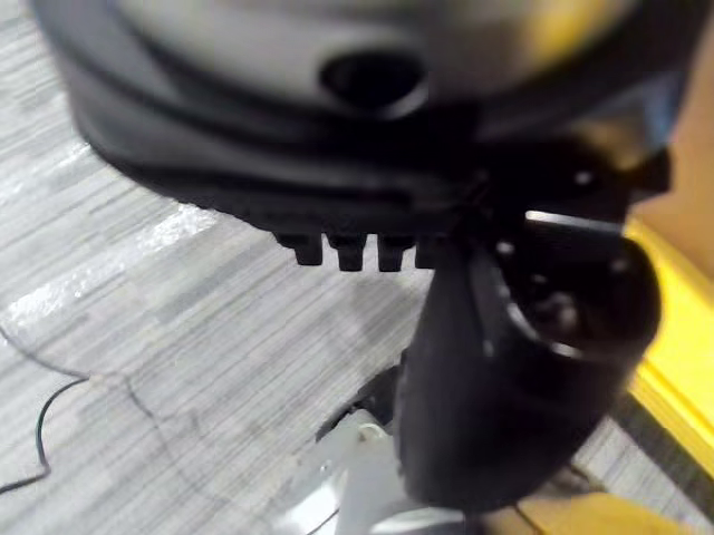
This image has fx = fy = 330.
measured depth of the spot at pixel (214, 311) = 24.3 in
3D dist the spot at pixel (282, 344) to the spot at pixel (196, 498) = 10.7 in
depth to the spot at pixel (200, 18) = 1.5 in
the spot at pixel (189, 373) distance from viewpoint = 22.9 in
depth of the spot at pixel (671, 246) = 18.9 in
